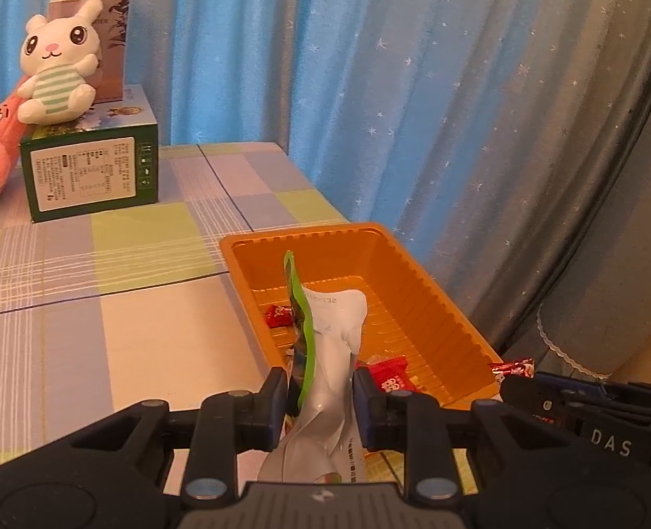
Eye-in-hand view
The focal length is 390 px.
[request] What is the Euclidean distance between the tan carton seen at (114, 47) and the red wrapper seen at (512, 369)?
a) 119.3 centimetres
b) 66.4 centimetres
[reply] b
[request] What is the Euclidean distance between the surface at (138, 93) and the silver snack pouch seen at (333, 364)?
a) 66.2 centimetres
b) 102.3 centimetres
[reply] a
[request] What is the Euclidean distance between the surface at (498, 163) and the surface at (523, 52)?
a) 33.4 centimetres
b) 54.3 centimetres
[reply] a
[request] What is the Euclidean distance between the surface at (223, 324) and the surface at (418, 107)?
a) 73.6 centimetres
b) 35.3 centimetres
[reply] a
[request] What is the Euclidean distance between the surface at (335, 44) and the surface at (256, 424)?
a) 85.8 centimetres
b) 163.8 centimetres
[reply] a
